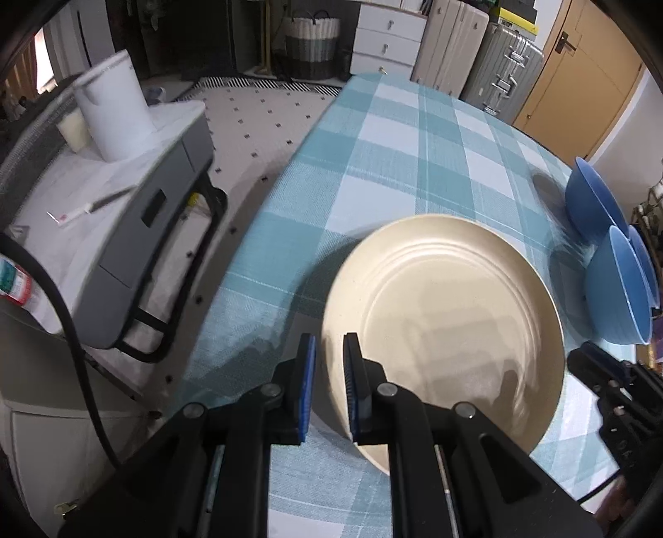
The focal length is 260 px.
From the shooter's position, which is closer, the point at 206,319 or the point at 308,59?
the point at 206,319

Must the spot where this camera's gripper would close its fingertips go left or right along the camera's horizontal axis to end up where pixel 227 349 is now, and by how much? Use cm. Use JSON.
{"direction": "left", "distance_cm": 6.8}

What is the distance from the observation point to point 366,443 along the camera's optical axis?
0.066m

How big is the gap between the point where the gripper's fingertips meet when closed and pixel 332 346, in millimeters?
8

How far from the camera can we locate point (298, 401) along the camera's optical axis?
72 mm

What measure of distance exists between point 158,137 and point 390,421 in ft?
1.912

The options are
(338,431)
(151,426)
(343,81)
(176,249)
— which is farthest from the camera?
(343,81)

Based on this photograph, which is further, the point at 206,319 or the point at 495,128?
the point at 495,128

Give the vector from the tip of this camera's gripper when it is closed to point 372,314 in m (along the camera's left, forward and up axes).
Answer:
(-0.028, 0.028, 0.010)

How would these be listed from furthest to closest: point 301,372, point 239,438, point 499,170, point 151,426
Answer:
point 151,426
point 499,170
point 301,372
point 239,438

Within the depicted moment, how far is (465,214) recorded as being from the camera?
0.757 ft

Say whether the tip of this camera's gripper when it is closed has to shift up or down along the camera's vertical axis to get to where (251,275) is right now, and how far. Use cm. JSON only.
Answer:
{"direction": "up", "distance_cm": 3.5}

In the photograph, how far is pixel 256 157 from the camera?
83.9 centimetres

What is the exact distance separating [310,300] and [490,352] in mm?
142

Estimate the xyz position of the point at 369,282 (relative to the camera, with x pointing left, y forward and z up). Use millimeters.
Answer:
(-25, 162, -5)

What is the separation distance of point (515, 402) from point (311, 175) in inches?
10.57

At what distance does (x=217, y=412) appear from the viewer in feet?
0.224

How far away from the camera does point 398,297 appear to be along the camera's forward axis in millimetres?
166

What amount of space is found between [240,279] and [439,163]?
254mm

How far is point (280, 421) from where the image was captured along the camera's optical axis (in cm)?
6.7

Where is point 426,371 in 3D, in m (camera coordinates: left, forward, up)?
(-0.064, 0.150, -0.063)

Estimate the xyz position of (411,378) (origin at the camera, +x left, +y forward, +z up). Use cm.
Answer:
(-5.2, 14.7, -6.6)

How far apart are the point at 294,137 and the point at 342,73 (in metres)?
0.753

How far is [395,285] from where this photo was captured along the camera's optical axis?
0.554 ft

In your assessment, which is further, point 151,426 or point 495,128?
point 151,426

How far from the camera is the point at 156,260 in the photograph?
436 mm

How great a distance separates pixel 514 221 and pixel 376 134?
199mm
